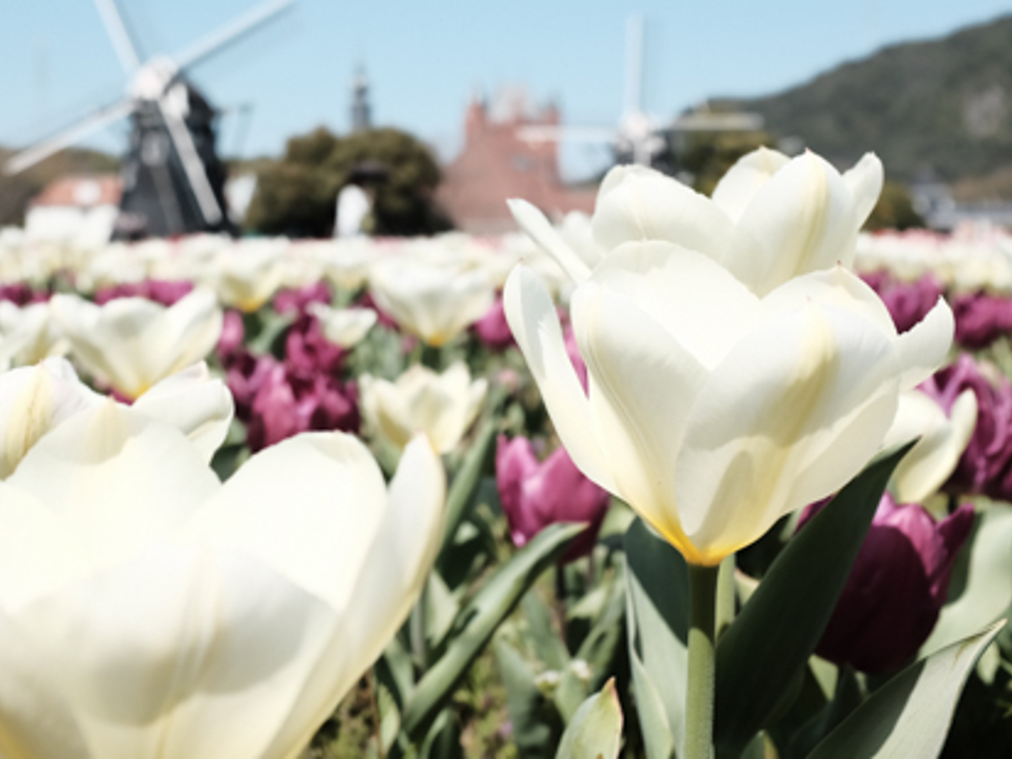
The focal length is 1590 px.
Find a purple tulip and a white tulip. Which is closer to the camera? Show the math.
Purple tulip: at (895, 588), depth ≈ 41.9 cm
White tulip: at (720, 389), depth ≈ 32.2 cm
Compare the depths: 32.2 < 41.9
Answer: white tulip
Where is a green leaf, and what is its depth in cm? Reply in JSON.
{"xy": [792, 610], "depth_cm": 36.4}
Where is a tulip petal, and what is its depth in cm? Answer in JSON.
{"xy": [794, 428], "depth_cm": 32.7}
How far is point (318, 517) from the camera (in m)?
0.29
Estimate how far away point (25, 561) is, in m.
0.29
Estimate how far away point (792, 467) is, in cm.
33.4
